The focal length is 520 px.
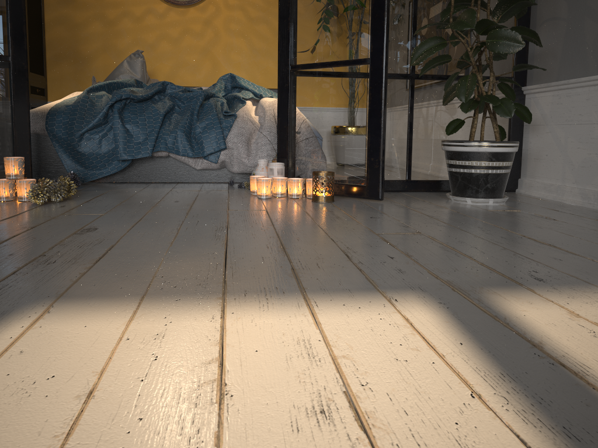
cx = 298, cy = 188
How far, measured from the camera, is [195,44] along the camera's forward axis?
5215 mm

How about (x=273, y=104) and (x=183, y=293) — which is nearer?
(x=183, y=293)

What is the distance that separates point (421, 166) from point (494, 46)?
0.85m

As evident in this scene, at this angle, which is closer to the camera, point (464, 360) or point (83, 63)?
point (464, 360)

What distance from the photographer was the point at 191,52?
17.1ft

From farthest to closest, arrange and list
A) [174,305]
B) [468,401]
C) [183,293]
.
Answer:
[183,293], [174,305], [468,401]

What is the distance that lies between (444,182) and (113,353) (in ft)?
8.00

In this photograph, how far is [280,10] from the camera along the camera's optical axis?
270 centimetres

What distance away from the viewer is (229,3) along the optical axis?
5217mm

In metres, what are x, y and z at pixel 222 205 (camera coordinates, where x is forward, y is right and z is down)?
(2.28, -0.34, 0.07)

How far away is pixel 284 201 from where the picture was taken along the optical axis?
2.43 meters

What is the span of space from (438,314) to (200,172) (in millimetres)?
2483

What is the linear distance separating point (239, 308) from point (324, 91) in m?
1.80

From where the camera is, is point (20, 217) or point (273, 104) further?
point (273, 104)

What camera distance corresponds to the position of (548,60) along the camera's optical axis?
271cm

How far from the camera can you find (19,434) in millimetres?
540

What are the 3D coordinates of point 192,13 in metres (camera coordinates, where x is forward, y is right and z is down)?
(5.18, -1.07, -1.76)

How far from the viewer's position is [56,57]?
506 centimetres

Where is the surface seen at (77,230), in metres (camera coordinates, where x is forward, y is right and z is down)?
(1.65, -0.71, 0.13)

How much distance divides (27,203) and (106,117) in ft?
3.07

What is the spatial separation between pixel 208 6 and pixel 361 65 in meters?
3.25

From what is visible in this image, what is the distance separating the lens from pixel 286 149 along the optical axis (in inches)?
108

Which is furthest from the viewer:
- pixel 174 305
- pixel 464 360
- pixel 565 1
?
pixel 565 1
